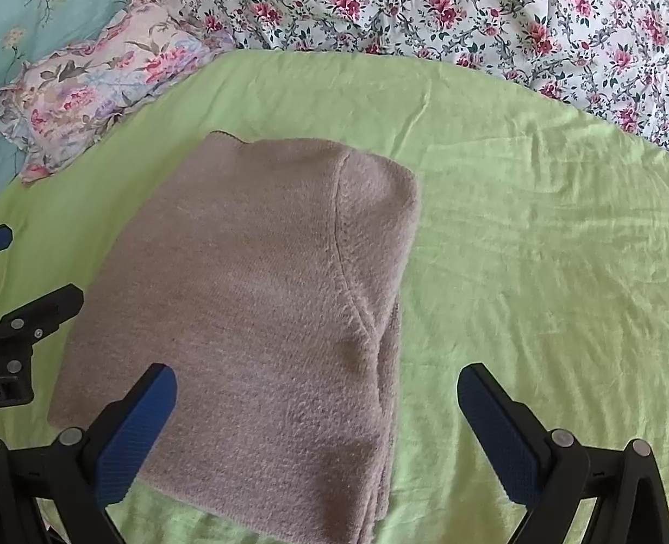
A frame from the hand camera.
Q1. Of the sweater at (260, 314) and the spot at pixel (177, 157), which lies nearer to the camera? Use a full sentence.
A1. Comparing the sweater at (260, 314) with the spot at pixel (177, 157), the nearer to the camera is the sweater at (260, 314).

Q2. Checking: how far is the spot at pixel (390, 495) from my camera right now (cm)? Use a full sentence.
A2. Measured from the camera, the spot at pixel (390, 495) is 16.9 centimetres away.

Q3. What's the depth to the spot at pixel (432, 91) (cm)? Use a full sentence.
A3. From the lens, the spot at pixel (432, 91) is about 38.2 centimetres away.

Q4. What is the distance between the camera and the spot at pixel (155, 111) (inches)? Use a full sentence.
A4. The spot at pixel (155, 111) appears at a camera distance of 17.4 inches.

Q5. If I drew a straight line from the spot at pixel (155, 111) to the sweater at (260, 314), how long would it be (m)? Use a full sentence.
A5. The real-world distance between the spot at pixel (155, 111) and the sweater at (260, 314) is approximately 0.455 metres.

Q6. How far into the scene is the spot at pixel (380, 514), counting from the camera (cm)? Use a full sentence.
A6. The distance from the camera to the spot at pixel (380, 514) is 15.4 centimetres.

